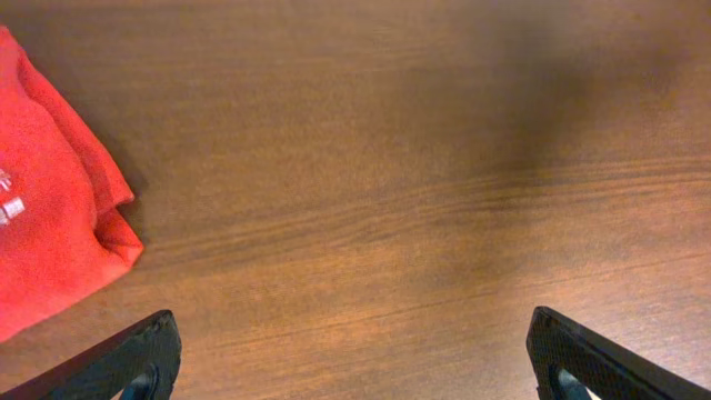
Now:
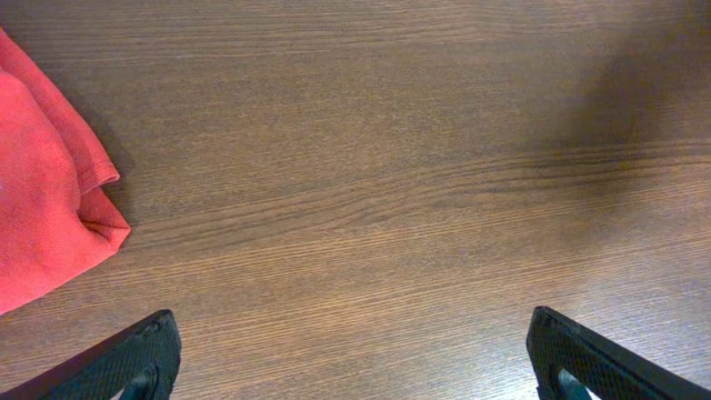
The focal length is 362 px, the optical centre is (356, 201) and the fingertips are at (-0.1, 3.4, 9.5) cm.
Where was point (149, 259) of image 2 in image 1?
[160, 276]
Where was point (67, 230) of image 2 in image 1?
[83, 248]
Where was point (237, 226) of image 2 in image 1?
[244, 244]
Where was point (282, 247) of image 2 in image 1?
[288, 264]
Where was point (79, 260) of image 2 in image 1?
[94, 277]
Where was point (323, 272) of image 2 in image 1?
[327, 288]
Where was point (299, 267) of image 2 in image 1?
[304, 284]
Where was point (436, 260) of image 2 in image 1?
[438, 277]
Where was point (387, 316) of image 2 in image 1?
[390, 332]
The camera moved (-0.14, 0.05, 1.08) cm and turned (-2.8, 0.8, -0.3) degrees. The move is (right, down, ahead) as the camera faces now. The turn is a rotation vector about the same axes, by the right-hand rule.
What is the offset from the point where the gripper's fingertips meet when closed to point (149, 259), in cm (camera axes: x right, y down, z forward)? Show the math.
Match in image 1: (160, 276)
Lens distortion: small
Corrected for the turn = (160, 276) rotated by (2.8, -0.8, 0.3) degrees = (155, 257)
Shift in x = 155 - 149 = 6 px, too small to triangulate
Depth by eye ~ 26.8 cm
Right of the camera ~ -15.5 cm
Down from the camera ~ 4.4 cm
Offset = (right, down, depth) - fingertips = (-15.5, 4.4, 26.8) - (-0.1, 3.4, 9.5) = (-15.4, 1.0, 17.3) cm
Between the fingers? no
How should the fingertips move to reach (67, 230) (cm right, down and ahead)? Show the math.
Match in image 1: (83, 248)
Lens distortion: small
Corrected for the turn = (83, 248) rotated by (2.8, -0.8, 0.3) degrees = (76, 229)
Shift in x = 76 - 67 = 9 px, too small to triangulate
Depth by eye ~ 23.9 cm
Right of the camera ~ -19.4 cm
Down from the camera ~ 2.0 cm
Offset = (right, down, depth) - fingertips = (-19.4, 2.0, 23.9) - (-0.1, 3.4, 9.5) = (-19.3, -1.4, 14.4) cm
Between the fingers? no
